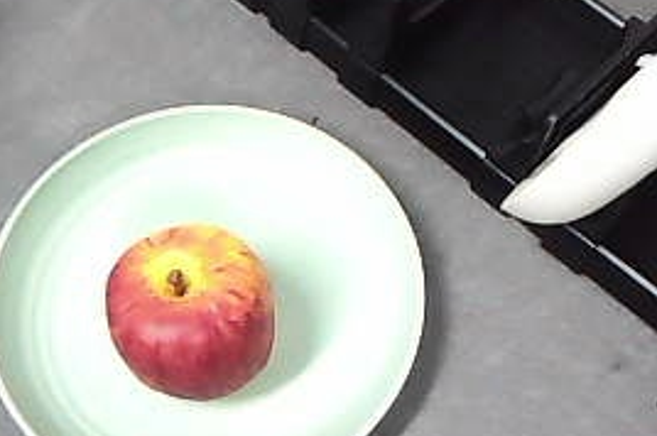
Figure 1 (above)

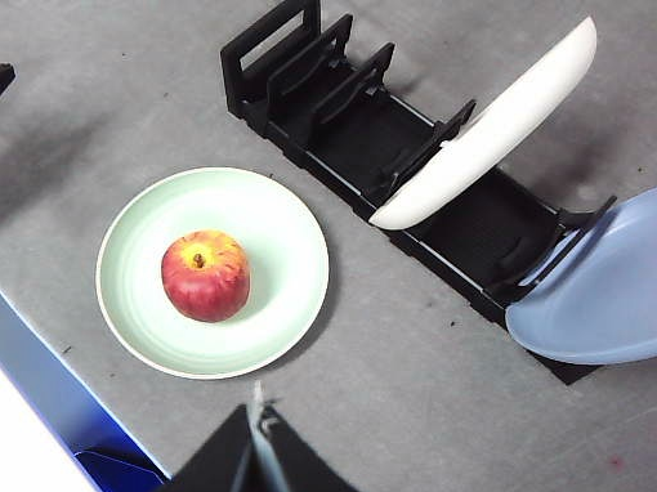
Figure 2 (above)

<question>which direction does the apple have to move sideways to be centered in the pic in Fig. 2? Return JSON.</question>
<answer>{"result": "right"}</answer>
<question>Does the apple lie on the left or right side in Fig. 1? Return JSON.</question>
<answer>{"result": "left"}</answer>
